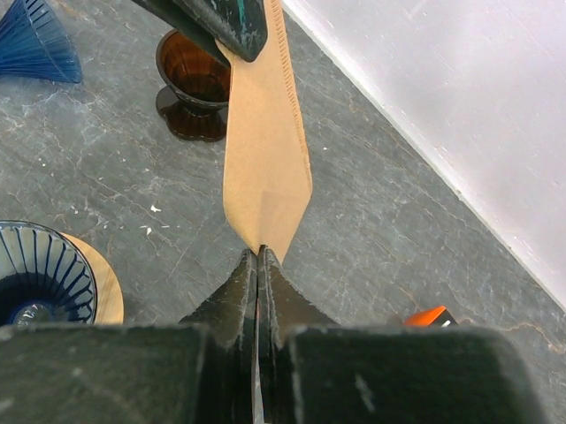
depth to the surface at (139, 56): 18.1 in.
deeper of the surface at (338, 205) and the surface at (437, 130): The surface at (437, 130).
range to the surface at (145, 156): 16.3 in.
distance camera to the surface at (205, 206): 16.4 in.
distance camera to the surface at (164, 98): 17.4 in.
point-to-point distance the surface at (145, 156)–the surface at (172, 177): 1.5 in.
